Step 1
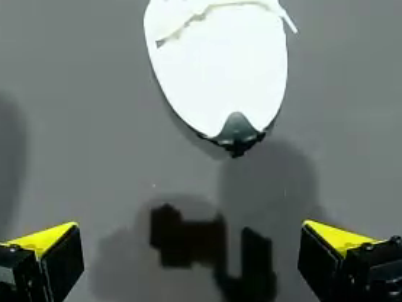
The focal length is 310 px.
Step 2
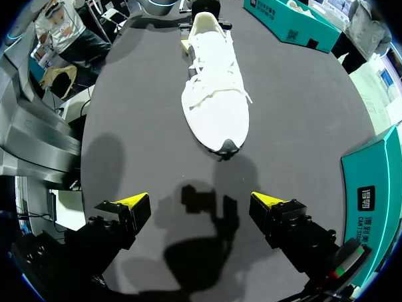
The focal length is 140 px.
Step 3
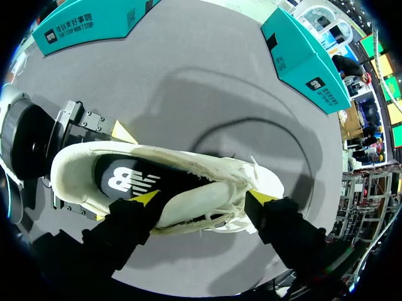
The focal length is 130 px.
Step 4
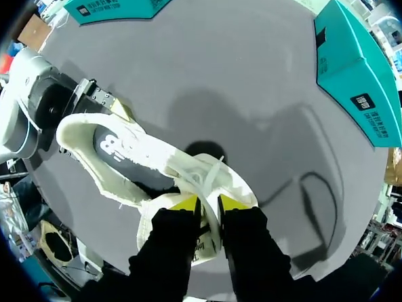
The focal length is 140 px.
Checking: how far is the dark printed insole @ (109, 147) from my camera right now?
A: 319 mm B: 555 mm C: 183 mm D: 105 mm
C
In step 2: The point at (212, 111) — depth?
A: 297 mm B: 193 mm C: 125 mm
B
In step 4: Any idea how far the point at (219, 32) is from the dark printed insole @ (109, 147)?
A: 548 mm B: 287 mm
B
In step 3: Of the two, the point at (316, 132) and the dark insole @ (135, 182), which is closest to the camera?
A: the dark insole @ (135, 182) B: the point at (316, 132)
A
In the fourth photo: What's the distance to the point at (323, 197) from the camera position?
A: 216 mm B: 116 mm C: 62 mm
A
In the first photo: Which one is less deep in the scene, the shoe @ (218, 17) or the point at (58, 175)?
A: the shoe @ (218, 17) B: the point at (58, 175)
A
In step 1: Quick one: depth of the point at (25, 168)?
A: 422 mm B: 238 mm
B
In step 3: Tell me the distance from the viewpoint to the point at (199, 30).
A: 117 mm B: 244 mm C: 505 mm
B
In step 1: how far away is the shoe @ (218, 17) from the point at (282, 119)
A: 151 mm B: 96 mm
B
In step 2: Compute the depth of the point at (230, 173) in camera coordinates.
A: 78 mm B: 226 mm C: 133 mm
B
